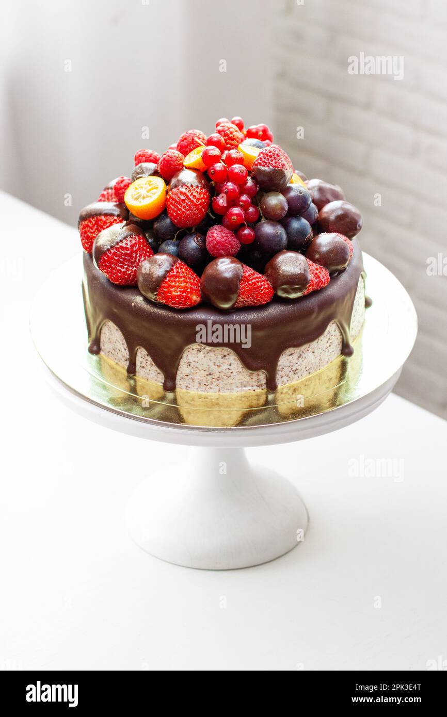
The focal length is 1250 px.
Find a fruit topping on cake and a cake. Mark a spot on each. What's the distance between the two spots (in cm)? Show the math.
Fruit topping on cake: pixel (220, 224), depth ≈ 74.6 cm
Cake: pixel (222, 270), depth ≈ 71.0 cm
Difference across the image ≈ 3.0 cm
Depth difference = 74.6 - 71.0 = 3.6 cm
Straight-line distance = √(difference across the image² + depth difference²) = √(3.0² + 3.6²) = 4.7 cm
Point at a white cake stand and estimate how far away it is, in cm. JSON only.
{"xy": [217, 461], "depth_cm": 84.8}
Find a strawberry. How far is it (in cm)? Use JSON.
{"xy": [234, 284], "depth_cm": 71.0}
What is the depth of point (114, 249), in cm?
74.4
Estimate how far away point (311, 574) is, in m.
0.83
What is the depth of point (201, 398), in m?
0.75
